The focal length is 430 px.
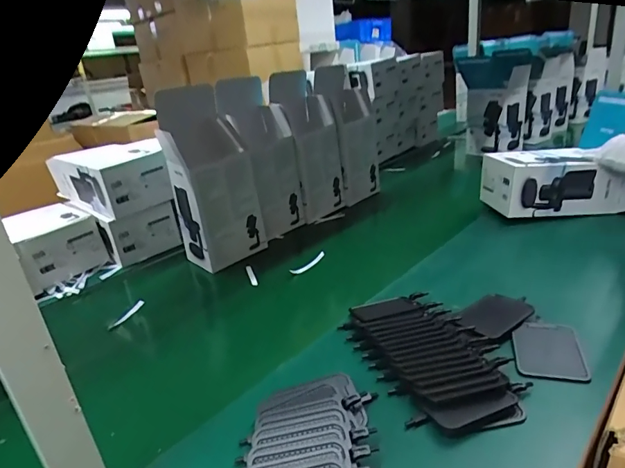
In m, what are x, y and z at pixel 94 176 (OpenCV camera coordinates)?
(-0.460, -0.122, 0.902)

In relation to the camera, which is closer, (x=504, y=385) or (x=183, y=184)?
(x=504, y=385)

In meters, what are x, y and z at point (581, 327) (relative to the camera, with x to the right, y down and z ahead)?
(0.376, 0.131, 0.597)

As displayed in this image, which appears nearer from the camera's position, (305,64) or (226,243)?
(226,243)

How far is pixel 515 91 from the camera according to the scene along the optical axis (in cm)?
146.2

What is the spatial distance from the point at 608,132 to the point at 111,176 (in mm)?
1104

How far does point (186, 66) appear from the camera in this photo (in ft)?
8.076

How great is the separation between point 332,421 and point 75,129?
82.65 inches

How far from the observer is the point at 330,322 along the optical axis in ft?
4.215

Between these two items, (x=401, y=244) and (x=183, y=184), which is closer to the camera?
(x=183, y=184)

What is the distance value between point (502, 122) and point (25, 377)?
1.447 m

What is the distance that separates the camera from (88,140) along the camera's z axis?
6.641 ft

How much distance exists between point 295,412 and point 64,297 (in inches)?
24.31

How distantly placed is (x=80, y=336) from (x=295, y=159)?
24.46 inches

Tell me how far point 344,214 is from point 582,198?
0.535 metres

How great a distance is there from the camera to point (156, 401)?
0.968m

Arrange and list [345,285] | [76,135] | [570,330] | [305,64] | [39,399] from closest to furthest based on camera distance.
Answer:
[39,399]
[570,330]
[345,285]
[76,135]
[305,64]

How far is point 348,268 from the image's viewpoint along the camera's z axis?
1232 mm

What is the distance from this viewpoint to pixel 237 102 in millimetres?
1077

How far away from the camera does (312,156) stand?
3.532 ft

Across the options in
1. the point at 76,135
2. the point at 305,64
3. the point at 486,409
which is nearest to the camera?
the point at 486,409

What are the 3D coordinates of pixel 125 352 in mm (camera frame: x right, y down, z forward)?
(-417, 265, 954)

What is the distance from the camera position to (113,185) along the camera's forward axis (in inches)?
35.60
